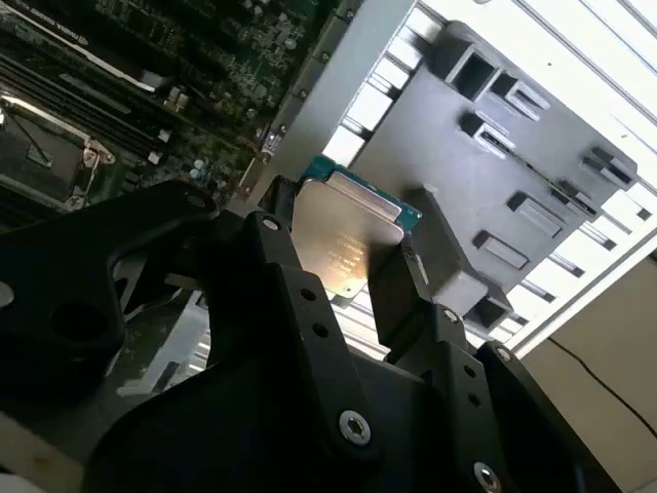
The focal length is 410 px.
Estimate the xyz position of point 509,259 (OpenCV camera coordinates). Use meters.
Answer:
(0.176, 0.013, 0.392)

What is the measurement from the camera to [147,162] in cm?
33.0

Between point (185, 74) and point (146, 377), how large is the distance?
0.705 feet

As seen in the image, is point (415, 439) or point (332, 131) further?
point (332, 131)

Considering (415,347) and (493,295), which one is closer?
(415,347)

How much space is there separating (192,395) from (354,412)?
0.026 meters

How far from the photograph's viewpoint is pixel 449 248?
273 millimetres

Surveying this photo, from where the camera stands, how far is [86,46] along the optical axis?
0.734ft

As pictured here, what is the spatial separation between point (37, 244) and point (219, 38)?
261mm

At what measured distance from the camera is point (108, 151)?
0.325 metres

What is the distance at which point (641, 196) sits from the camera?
378 millimetres

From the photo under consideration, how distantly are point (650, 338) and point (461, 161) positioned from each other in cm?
139.5

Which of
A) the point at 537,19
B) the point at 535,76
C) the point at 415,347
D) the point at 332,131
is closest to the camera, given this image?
the point at 415,347

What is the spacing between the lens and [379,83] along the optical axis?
1.059ft

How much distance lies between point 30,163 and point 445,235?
334 mm

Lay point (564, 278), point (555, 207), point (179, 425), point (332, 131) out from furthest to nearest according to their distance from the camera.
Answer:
point (564, 278) → point (555, 207) → point (332, 131) → point (179, 425)

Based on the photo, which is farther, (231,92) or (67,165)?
(67,165)

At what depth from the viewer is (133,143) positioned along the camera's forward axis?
31.9 cm

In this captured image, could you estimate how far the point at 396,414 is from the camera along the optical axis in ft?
0.256

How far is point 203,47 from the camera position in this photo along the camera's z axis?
0.287 meters

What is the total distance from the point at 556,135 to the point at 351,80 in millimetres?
260

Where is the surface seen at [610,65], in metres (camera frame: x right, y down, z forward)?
(0.225, -0.144, 0.319)

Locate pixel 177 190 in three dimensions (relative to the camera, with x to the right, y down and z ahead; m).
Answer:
(-0.039, -0.014, 0.105)
